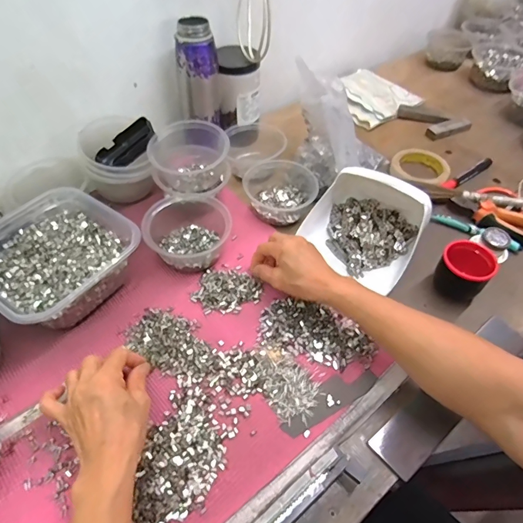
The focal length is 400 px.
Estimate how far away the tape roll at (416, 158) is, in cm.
70.4
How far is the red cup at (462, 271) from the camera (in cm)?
52.7
